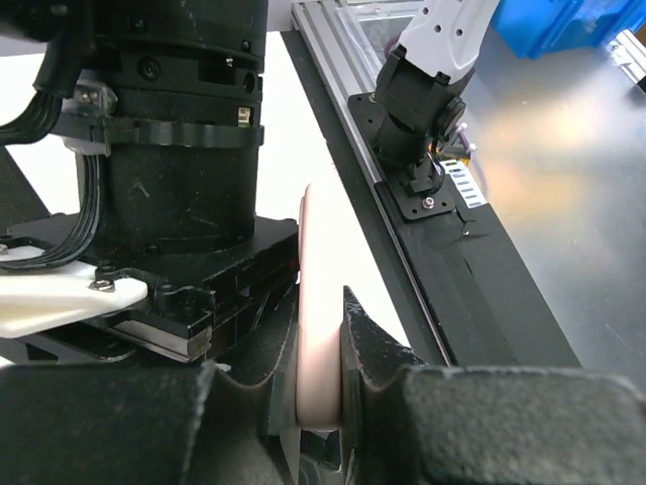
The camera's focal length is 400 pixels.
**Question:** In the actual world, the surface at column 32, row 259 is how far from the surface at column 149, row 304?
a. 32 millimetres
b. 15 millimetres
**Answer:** a. 32 millimetres

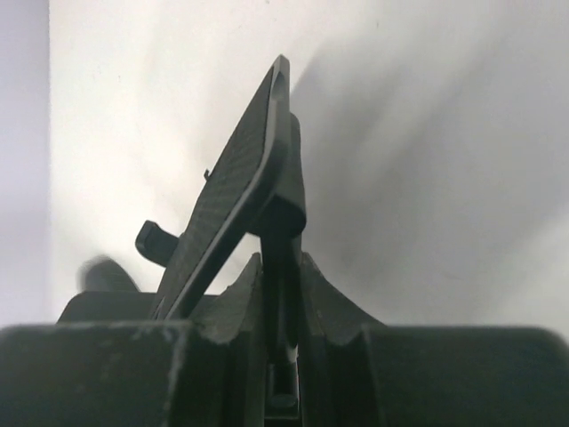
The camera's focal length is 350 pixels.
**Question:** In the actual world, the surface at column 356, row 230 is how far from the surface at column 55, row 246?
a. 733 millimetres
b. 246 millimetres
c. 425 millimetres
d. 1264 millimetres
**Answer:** c. 425 millimetres

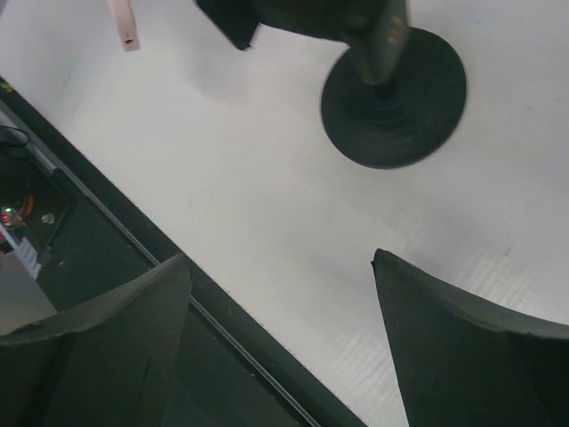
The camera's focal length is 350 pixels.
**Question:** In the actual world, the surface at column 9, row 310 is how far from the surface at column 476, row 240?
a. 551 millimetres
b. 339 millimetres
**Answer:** a. 551 millimetres

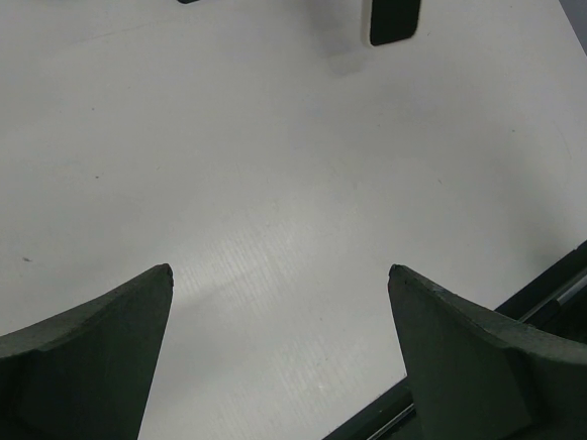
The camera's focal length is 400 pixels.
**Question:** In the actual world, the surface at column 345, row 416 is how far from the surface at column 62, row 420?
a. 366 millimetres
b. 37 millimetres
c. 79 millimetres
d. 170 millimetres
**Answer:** a. 366 millimetres

